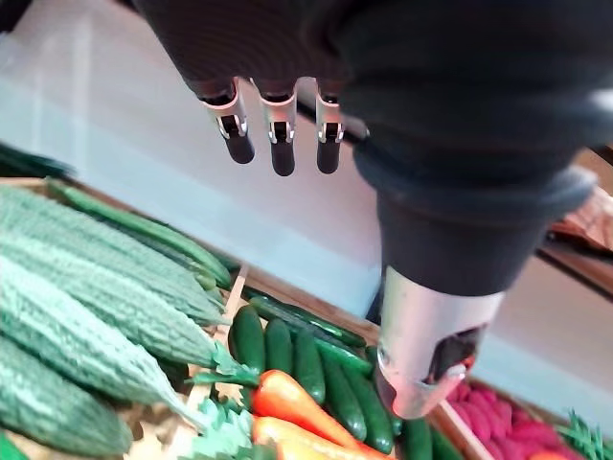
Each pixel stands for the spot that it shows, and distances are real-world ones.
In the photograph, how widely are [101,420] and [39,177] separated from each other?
507 millimetres

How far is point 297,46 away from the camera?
6.4cm

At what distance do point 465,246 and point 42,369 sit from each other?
0.243 metres

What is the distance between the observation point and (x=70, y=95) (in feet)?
1.913

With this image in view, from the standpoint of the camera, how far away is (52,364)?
0.179 m

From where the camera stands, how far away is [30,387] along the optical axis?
6.45 inches

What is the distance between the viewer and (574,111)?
44 millimetres

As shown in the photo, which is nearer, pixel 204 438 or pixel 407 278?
pixel 407 278

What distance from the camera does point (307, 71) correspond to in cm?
7.1

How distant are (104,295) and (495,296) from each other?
272 millimetres

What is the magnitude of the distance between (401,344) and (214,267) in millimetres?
441

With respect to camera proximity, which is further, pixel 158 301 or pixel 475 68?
pixel 158 301

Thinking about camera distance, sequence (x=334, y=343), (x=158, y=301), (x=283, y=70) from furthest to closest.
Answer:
(x=334, y=343)
(x=158, y=301)
(x=283, y=70)

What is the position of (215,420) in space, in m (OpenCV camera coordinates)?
(-0.071, 0.131, 0.209)

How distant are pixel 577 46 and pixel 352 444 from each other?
0.327 meters

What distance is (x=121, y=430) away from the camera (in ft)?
0.583

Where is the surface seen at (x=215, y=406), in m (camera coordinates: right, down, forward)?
(-0.075, 0.128, 0.219)

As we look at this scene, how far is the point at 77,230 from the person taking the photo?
1.014ft

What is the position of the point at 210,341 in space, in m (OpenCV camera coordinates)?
(-0.092, 0.091, 0.256)

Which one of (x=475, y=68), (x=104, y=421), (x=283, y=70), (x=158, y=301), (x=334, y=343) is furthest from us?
(x=334, y=343)

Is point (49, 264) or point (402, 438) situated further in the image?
point (402, 438)

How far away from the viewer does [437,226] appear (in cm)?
6.1

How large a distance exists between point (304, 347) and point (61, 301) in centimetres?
28.7
